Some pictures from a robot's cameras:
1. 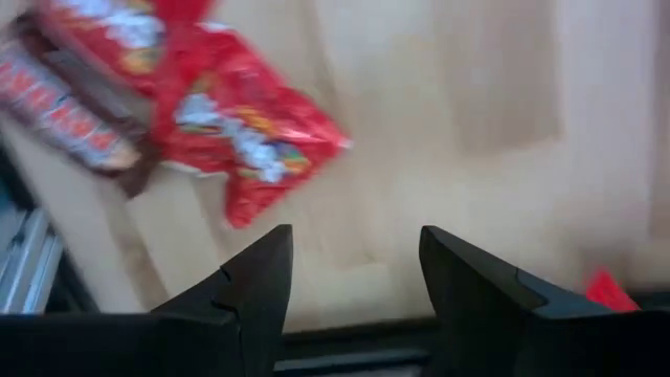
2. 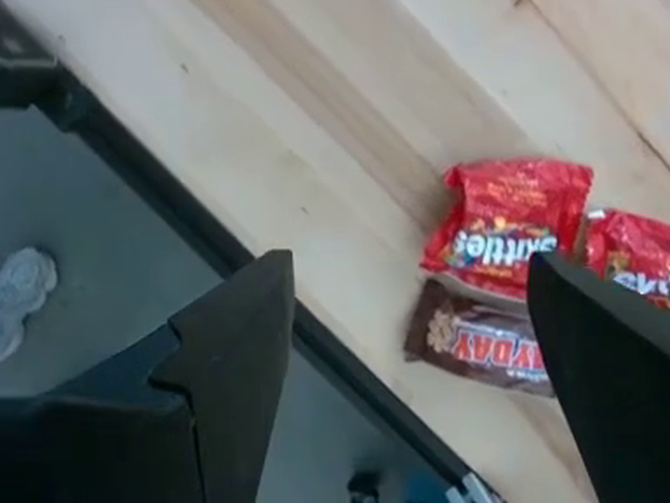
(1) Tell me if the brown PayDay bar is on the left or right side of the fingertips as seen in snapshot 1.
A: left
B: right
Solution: A
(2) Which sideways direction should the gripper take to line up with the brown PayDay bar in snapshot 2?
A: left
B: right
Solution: B
